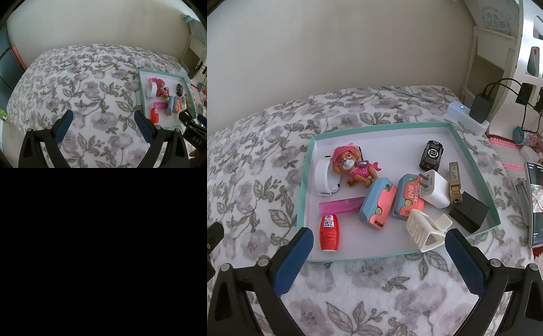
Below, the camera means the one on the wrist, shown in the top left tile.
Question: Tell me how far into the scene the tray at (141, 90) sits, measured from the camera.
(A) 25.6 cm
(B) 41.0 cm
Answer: (A)

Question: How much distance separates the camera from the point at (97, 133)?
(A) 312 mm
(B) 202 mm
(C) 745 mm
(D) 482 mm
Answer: (B)

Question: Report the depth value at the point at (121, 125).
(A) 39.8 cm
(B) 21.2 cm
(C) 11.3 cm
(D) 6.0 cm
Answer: (B)

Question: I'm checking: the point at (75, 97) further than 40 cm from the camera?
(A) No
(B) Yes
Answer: (A)

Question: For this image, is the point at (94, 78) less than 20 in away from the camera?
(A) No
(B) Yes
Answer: (B)

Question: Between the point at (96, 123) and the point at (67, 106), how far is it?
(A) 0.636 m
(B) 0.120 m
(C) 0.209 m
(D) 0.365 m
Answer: (B)

